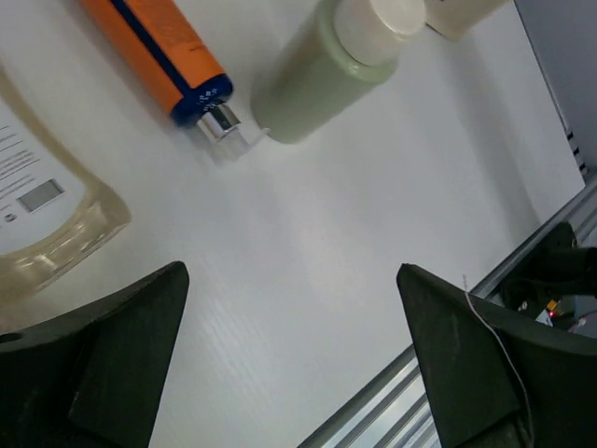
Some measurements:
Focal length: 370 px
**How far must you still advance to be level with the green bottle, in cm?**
about 14.9 cm

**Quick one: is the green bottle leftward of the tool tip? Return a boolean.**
false

